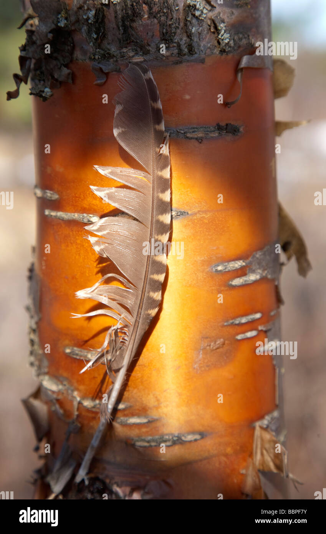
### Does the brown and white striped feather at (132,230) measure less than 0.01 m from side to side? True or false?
False

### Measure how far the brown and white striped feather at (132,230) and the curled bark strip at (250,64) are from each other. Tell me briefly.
Somewhere around 0.073 m.

